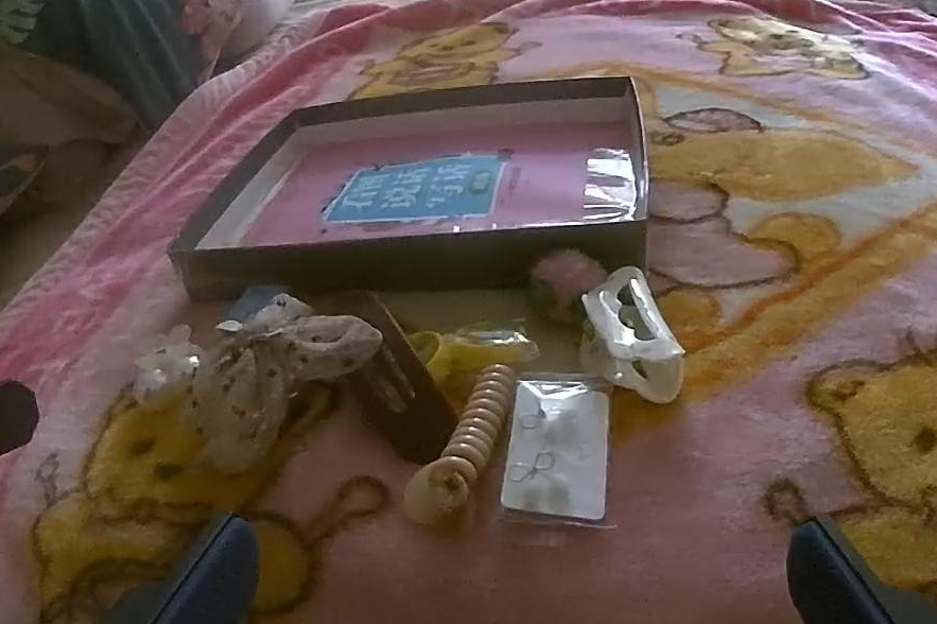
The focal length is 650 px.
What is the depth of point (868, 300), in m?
0.326
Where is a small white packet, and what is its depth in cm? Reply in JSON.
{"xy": [561, 416], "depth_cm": 27.2}
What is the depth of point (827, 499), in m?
0.241
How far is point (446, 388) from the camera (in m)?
0.301
